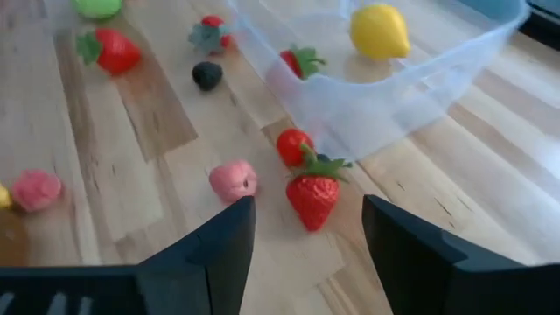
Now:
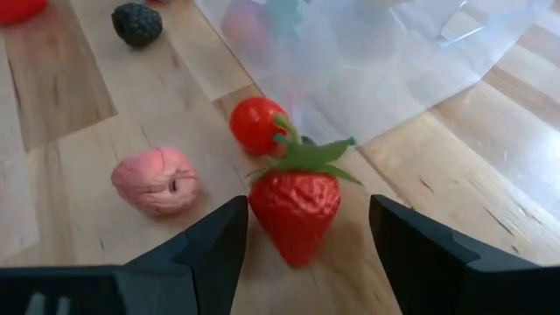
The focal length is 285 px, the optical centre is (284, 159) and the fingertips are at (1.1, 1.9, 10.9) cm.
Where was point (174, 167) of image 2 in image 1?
[246, 173]
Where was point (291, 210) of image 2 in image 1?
[313, 196]
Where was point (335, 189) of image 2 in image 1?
[336, 186]
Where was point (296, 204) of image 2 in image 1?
[316, 193]
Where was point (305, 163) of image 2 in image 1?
[319, 171]
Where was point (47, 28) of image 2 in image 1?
[143, 77]
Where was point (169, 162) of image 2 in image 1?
[244, 170]
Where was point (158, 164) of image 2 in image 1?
[239, 171]
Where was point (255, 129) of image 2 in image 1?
[292, 150]
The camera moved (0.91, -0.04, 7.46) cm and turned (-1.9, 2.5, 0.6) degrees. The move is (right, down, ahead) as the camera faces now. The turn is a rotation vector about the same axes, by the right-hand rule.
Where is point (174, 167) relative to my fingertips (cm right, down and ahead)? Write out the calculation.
Same point in image 1: (246, 173)
Lens distortion: small
Corrected for the turn = (246, 173) rotated by (1.9, -2.5, -0.6) degrees = (233, 164)
Parallax in x = 233 - 174 = 59 px
Pixels from centre = 233 - 284 = -51 px
Depth = (focal length * move right - pixels from centre * move ahead) / parallax = (285 * 0.91 - (-51) * 7.46) / 59 = (259.35 - (-380.46)) / 59 = 639.81 / 59 = 10.8 cm
Right of the camera = (x - centre x) * depth / focal length = (174 - 284) * 10.8 / 285 = -4.2 cm
Down from the camera = (y - centre y) * depth / focal length = (167 - 159) * 10.8 / 285 = 0.3 cm
From the fingertips = (right, down, depth) - fingertips = (-4.2, 0.3, 10.8) - (1.1, 1.9, 10.9) = (-5.3, -1.6, -0.1) cm
Between the fingers? no
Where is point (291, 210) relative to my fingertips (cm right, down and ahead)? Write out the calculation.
Same point in image 1: (313, 196)
Lens distortion: small
Corrected for the turn = (313, 196) rotated by (1.9, -2.5, -0.6) degrees = (301, 186)
Parallax in y = 186 - 210 = -24 px
Pixels from centre = 186 - 159 = 27 px
Depth = (focal length * move down - pixels from centre * move ahead) / parallax = (285 * (-0.04) - 27 * 7.46) / (-24) = (-11.4 - 201.42) / (-24) = -212.82 / (-24) = 8.9 cm
Right of the camera = (x - centre x) * depth / focal length = (291 - 284) * 8.9 / 285 = 0.2 cm
Down from the camera = (y - centre y) * depth / focal length = (210 - 159) * 8.9 / 285 = 1.6 cm
From the fingertips = (right, down, depth) - fingertips = (0.2, 1.6, 8.9) - (1.1, 1.9, 10.9) = (-0.9, -0.3, -2.0) cm
Between the fingers? yes
